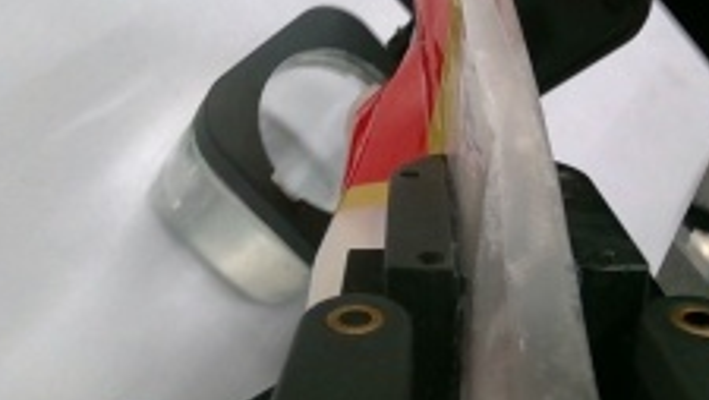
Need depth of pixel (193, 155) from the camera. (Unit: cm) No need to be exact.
22 cm
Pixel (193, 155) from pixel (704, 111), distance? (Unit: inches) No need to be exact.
15 in
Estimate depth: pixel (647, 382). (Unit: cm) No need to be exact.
7 cm
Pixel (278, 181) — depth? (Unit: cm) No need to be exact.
21 cm
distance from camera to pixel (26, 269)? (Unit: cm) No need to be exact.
25 cm
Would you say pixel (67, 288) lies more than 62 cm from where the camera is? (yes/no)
no
